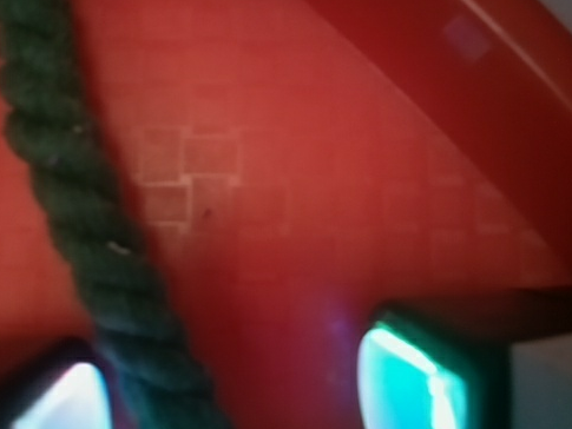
* **point 383,125 depth:** 3.5in
* **point 205,231 observed depth:** 3.3in
* **estimated depth of point 232,250:** 3.3in
* **estimated 3D distance, point 381,125 to point 310,48:** 0.9in
* **distance camera to point 155,124:** 3.3in
